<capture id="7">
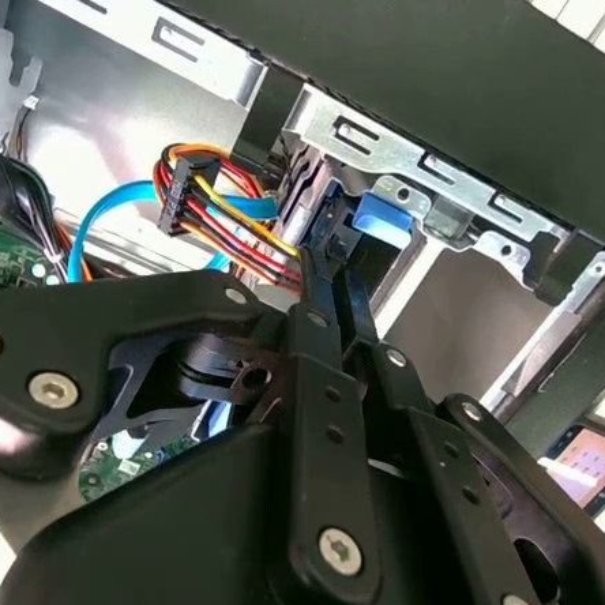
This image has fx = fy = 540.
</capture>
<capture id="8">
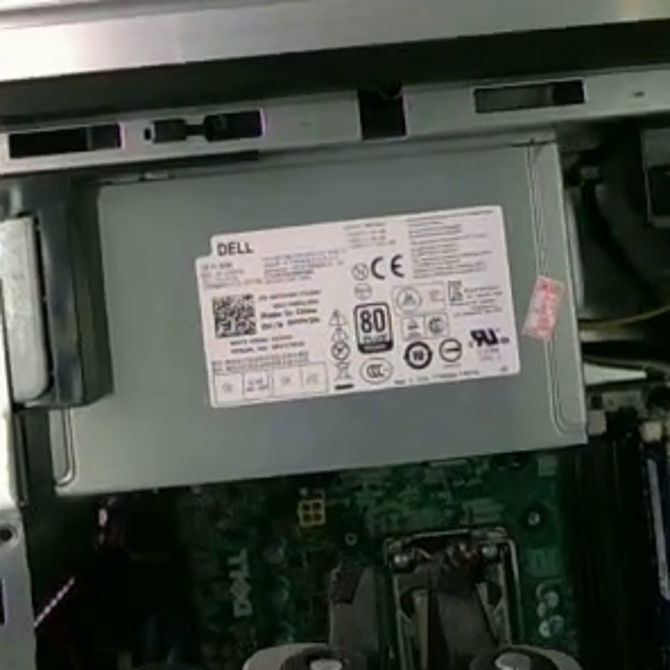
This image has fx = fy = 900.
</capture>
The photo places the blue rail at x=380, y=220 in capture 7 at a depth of 14.9 cm.
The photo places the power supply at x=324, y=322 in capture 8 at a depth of 22.4 cm.
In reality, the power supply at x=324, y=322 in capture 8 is 7.8 cm wide.
